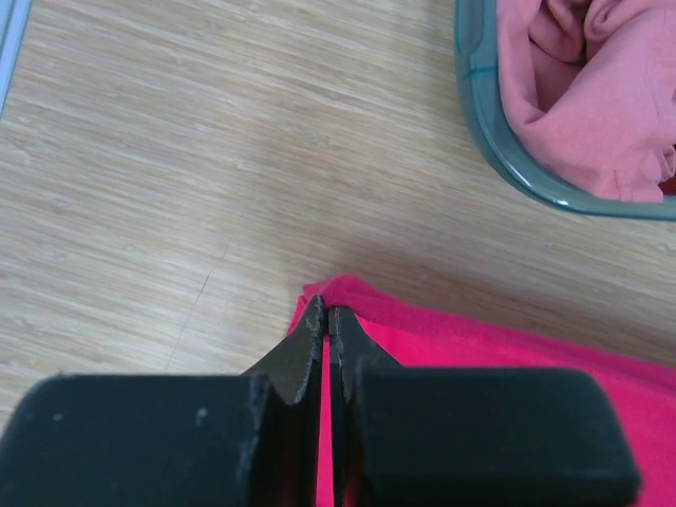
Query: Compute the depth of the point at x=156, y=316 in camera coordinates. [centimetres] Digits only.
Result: 31.3
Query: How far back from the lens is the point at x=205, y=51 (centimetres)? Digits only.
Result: 30.3
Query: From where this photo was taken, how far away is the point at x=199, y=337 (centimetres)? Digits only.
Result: 31.4
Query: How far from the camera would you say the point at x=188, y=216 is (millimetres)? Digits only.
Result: 309
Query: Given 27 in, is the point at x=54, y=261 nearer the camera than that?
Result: Yes.
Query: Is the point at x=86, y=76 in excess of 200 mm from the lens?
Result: Yes.
